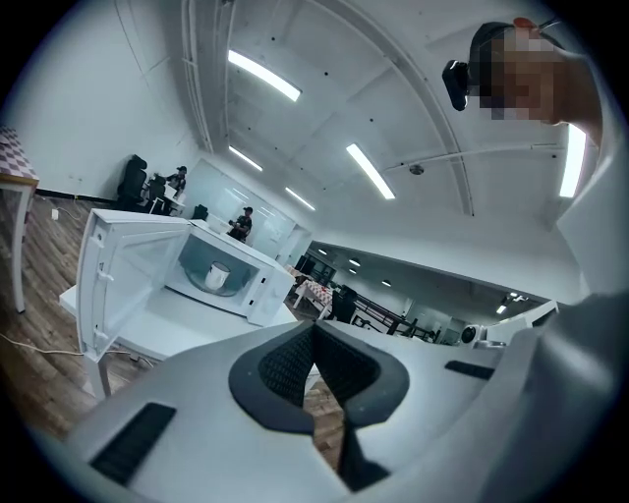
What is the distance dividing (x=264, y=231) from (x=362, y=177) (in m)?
3.778

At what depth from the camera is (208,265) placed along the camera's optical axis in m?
0.633

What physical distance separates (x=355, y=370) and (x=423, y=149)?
3.145m

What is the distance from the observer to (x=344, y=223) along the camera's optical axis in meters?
4.837

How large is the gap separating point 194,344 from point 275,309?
1.059 feet

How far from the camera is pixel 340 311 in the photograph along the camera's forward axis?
6.863 ft

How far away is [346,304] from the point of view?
2020 mm

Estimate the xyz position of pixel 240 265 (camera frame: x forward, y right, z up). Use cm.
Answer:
(72.2, -37.8, -8.8)

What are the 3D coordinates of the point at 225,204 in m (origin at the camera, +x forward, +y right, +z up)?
(4.692, -3.094, 1.557)

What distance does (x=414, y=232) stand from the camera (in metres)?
2.906

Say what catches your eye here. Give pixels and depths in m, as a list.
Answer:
- cup (218, 276): 0.495 m

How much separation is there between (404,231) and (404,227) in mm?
111

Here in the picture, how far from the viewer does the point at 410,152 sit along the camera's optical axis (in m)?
2.127

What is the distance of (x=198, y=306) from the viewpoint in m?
0.425

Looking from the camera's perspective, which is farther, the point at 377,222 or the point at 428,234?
the point at 377,222

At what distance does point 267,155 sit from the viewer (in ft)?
15.436

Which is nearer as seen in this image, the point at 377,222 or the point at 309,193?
the point at 377,222

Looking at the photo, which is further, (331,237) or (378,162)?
(331,237)
